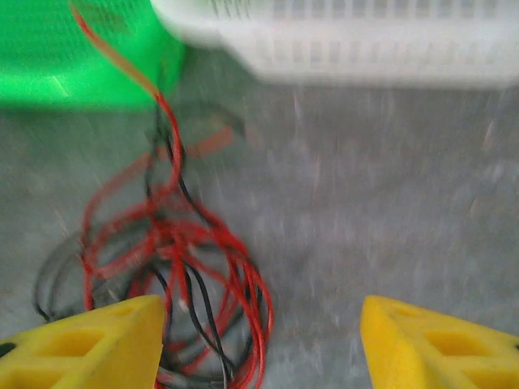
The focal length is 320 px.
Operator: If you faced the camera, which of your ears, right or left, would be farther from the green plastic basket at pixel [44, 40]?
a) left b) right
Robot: a
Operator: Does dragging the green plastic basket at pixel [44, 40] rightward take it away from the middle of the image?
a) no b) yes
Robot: a
